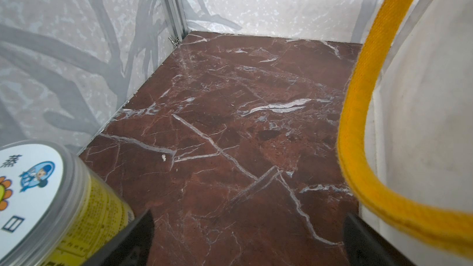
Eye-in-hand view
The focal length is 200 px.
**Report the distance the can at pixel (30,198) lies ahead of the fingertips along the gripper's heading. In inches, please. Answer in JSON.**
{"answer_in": 0.4}

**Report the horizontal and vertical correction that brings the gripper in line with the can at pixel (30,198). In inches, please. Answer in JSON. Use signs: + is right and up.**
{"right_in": -4.5, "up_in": 0.1}

